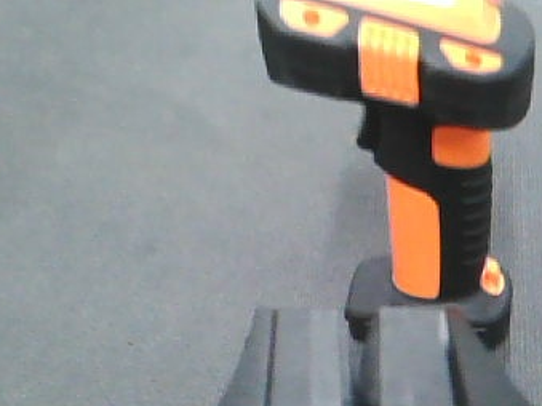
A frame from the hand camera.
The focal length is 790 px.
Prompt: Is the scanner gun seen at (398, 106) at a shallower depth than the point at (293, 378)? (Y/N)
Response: N

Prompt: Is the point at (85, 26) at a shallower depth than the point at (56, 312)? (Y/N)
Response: N

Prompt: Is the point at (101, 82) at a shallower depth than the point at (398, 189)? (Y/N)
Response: N

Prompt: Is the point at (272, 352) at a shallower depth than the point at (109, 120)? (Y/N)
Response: Y

